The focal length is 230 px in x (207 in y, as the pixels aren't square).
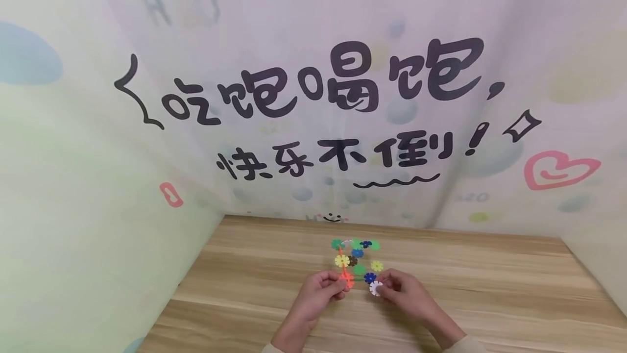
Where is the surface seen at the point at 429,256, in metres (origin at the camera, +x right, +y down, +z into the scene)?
(0.313, 0.238, 0.633)

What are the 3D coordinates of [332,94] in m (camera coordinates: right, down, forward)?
(0.034, -0.173, 0.448)

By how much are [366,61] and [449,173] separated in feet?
1.121

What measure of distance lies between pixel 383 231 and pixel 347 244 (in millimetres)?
196

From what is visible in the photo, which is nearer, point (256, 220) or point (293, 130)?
point (293, 130)

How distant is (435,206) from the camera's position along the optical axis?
63.7cm

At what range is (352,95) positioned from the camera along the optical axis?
443mm

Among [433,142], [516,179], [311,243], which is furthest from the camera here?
[311,243]

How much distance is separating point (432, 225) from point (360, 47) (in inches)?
22.53

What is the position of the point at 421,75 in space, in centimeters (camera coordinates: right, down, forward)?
(18.0, -18.7, 39.3)

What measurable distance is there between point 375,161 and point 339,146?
0.308 ft

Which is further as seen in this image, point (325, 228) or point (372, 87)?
point (325, 228)

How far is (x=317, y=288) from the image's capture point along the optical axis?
45.6 centimetres

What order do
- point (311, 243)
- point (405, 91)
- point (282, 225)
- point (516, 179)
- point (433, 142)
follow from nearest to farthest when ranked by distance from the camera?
point (405, 91), point (433, 142), point (516, 179), point (311, 243), point (282, 225)

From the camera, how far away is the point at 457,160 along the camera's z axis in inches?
20.35

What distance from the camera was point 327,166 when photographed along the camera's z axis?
1.899 feet

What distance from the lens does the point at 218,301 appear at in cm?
57.7

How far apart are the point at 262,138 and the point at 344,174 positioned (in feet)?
0.723

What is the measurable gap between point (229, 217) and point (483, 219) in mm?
791

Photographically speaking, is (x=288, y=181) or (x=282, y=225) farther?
(x=282, y=225)

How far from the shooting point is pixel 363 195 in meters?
0.634

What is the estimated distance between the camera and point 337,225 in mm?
745

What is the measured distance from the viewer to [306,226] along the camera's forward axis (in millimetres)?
754
